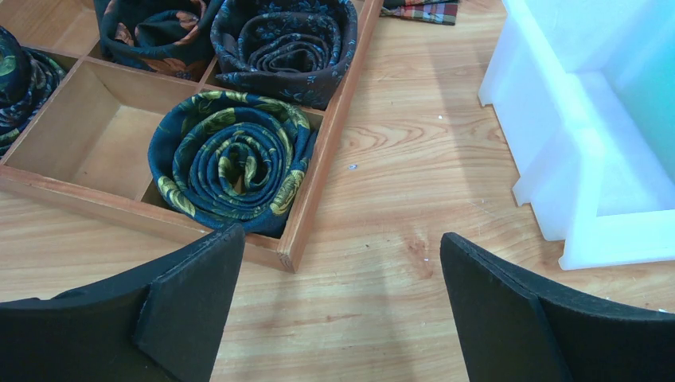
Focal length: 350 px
(1) Is there more horizontal room between the white bin near (608, 107) and the right edge of the photo than between it and the left edge?
Solution: no
(2) To centre the white bin near (608, 107) in the frame, would a right or left pan of the camera help?
Solution: right
